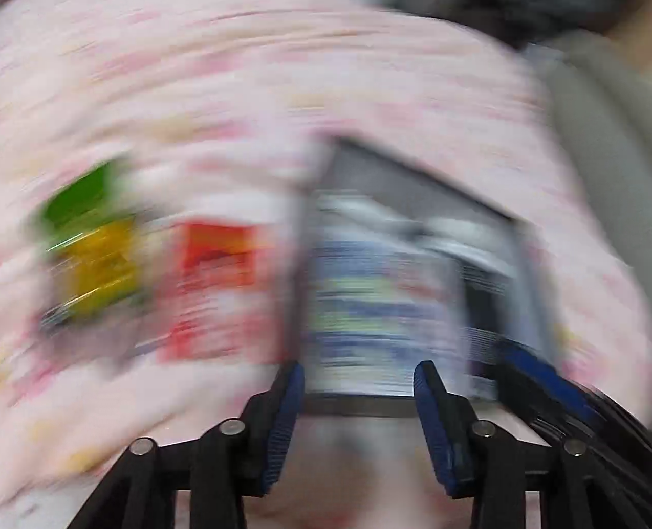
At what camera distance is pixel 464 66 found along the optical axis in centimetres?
70.1

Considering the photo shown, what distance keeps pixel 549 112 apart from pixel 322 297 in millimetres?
1039

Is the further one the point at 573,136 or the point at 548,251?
the point at 573,136

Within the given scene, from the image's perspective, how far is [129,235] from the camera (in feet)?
0.685

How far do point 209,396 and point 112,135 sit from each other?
0.919ft

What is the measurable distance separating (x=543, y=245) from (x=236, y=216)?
0.467 metres

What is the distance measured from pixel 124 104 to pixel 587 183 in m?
1.023

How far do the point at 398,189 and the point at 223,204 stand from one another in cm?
17.5

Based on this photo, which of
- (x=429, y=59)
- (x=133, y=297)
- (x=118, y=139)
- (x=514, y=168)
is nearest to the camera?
(x=133, y=297)

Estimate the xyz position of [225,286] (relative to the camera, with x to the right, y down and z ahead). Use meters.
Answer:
(-0.083, 0.017, 0.253)

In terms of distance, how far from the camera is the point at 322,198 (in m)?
0.315

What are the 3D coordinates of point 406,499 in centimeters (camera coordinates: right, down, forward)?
(6.7, 20.5, 21.3)

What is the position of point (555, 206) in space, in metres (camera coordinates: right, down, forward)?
(0.450, -0.128, 0.499)

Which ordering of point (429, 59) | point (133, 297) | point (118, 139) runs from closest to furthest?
point (133, 297)
point (118, 139)
point (429, 59)

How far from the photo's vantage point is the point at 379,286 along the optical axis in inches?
11.02

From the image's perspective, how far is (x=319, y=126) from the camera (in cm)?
38.8

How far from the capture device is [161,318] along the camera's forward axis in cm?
21.7

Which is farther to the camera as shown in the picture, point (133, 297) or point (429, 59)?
point (429, 59)

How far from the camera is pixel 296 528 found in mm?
177

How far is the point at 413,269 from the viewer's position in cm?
30.7

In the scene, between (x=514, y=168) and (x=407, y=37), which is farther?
(x=407, y=37)

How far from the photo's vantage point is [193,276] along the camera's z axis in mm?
245

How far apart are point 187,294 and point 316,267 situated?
110 mm
